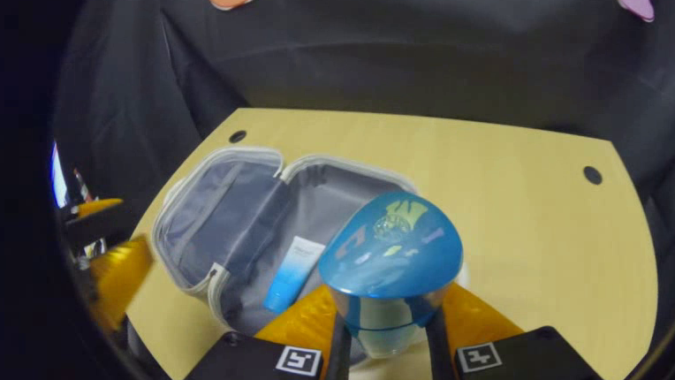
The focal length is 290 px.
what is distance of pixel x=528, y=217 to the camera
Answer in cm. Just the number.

36

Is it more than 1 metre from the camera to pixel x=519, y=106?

No.

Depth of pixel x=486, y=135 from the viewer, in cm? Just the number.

50

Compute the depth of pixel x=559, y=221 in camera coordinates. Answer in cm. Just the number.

34

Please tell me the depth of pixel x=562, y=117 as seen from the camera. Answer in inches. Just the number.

19

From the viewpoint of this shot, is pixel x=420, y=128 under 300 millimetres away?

No.

